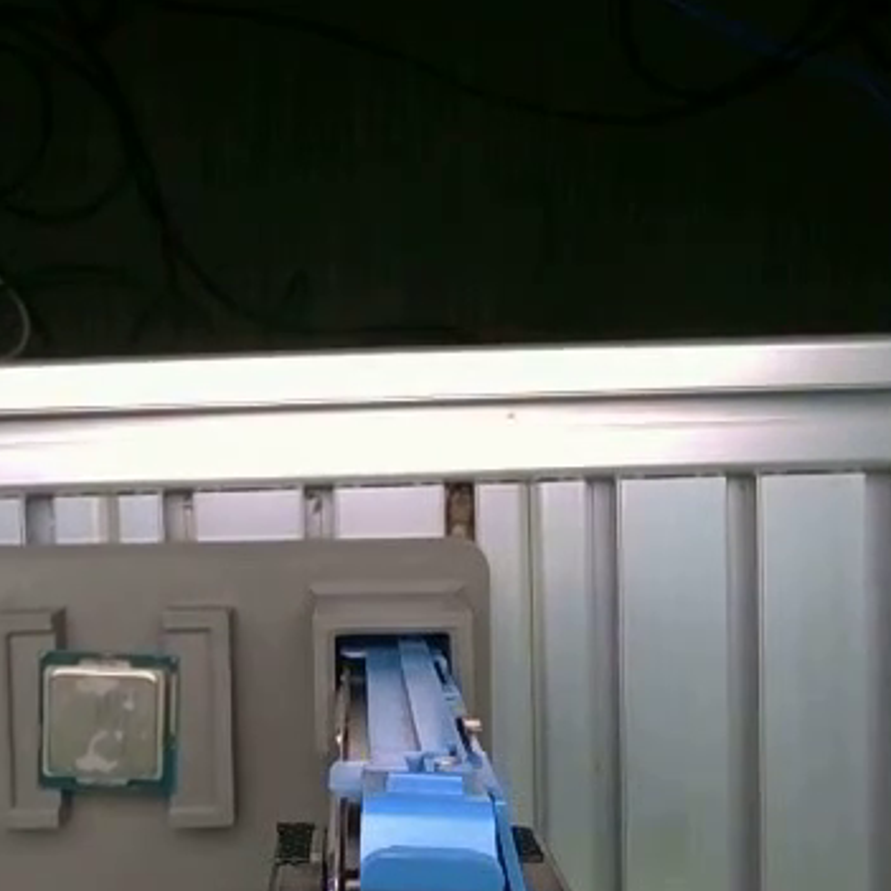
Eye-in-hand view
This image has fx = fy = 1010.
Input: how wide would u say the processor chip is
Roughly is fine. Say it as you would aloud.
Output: four centimetres
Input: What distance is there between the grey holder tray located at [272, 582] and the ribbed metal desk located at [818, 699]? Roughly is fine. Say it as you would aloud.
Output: sixteen centimetres
